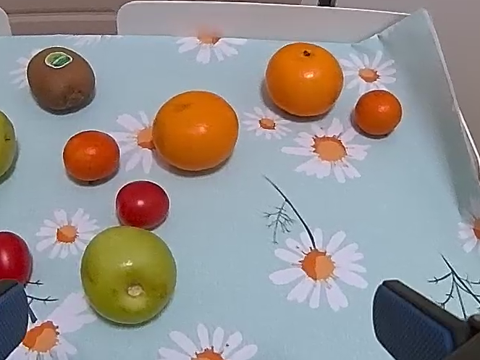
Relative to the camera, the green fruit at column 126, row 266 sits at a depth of twenty-eight centimetres.
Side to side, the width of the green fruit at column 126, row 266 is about five centimetres.
